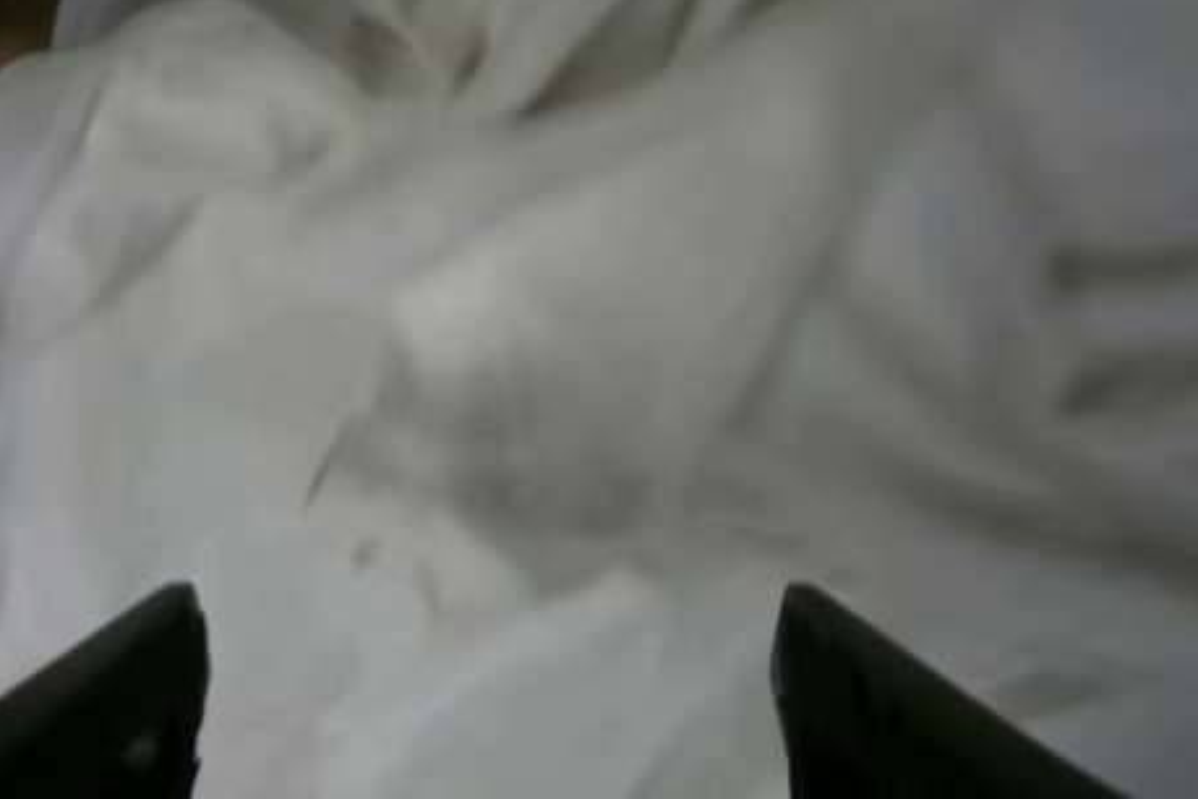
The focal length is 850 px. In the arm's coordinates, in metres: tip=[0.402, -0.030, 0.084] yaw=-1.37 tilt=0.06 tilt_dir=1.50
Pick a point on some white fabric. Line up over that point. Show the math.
White fabric: pixel (596, 241)
Where the gripper would land: (519, 303)
Offset right in the picture: about 0.015 m
Offset up in the picture: about 0.014 m
Picture right, in the arm's axes = (cos(yaw), sin(yaw)) = (cos(-1.37), sin(-1.37)) = (0.199, -0.980)
Picture up, in the arm's axes = (-sin(yaw), cos(yaw)) = (0.980, 0.199)
Move = offset right * picture right + offset up * picture up = 0.015 * (0.199, -0.980) + 0.014 * (0.980, 0.199) = (0.017, -0.012) m
Goal = tip + move = (0.402, -0.030) + (0.017, -0.012) = (0.419, -0.042) m
Distance to move = sqrt(0.017^2 + (-0.012)^2) = 0.021 m
Lined up already (within 0.02 m)? 0.021 >= 0.02, so no
